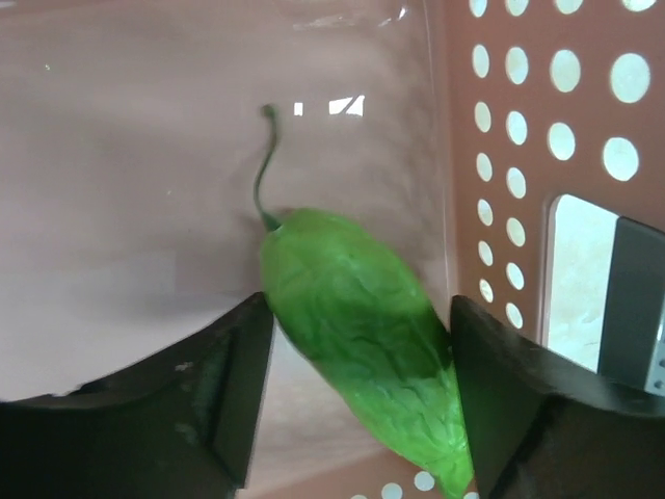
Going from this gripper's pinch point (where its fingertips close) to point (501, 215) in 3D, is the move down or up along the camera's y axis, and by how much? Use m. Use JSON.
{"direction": "up", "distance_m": 0.029}

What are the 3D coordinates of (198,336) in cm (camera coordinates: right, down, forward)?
(-3.1, 2.0, 10.7)

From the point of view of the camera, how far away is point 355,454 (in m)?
0.202

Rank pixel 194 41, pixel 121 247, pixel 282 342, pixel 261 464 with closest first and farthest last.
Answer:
pixel 194 41 → pixel 121 247 → pixel 282 342 → pixel 261 464

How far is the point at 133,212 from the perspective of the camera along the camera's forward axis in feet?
0.448

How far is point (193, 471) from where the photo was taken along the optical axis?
0.275 ft

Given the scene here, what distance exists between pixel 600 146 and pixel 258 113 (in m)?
0.089

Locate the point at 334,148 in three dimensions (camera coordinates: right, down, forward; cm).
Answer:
(0.1, -3.1, 13.9)

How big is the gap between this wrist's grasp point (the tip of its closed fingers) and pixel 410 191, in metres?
0.043

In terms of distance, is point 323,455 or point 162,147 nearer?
point 162,147

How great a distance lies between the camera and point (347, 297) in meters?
0.122

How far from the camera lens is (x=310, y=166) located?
0.461 ft

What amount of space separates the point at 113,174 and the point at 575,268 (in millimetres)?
178

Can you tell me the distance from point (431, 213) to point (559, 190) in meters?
0.059

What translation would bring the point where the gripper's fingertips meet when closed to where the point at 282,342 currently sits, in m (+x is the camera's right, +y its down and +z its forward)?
(-0.027, 0.015, 0.020)

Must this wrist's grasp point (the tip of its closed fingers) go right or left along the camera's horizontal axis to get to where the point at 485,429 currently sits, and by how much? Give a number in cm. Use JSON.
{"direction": "right", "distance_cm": 2.7}

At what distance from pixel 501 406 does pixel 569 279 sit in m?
0.119

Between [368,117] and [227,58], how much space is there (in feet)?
0.143

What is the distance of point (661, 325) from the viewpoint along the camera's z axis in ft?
0.274

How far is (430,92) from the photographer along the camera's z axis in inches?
5.38

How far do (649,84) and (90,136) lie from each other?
130mm

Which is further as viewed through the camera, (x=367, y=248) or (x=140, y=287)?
(x=140, y=287)

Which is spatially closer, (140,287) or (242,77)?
(242,77)

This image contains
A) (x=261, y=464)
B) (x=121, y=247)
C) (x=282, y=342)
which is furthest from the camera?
(x=261, y=464)

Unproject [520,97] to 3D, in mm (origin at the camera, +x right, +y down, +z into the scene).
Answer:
(45, -36, 104)

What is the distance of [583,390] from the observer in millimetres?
71

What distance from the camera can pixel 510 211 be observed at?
0.396ft
